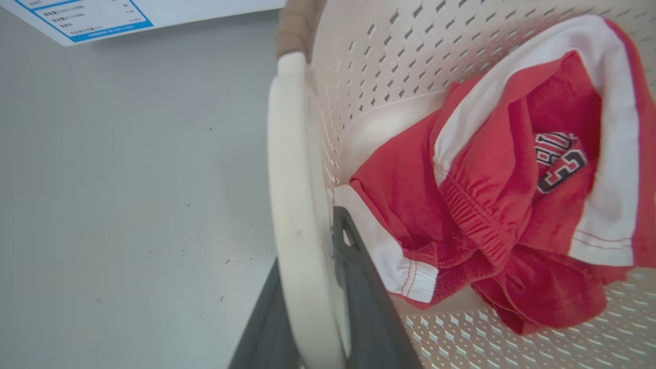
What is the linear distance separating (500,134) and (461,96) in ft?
0.15

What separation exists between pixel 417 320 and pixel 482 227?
0.307 ft

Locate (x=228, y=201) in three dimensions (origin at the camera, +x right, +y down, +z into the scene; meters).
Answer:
(-0.084, 0.022, 0.214)

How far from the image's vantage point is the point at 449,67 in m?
0.17

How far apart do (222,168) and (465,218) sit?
0.607 feet

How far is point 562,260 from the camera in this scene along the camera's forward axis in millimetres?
151

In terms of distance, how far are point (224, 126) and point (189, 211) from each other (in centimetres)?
8.1

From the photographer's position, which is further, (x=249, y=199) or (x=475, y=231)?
(x=249, y=199)

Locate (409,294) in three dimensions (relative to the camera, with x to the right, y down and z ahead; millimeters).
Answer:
(50, 71, 148)

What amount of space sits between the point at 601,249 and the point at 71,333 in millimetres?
393

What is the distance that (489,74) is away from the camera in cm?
14.8

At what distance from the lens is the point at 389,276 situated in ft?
0.48

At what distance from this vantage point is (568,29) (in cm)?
13.6

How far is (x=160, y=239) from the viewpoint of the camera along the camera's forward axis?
214 mm

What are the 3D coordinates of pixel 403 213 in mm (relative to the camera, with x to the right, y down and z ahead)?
(57, 28, 183)

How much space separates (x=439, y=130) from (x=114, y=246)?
28.1cm

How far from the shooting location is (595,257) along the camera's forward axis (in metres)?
0.14

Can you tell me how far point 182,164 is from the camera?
0.701 feet

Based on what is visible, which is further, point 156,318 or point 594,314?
point 156,318

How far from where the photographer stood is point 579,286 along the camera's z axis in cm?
15.2
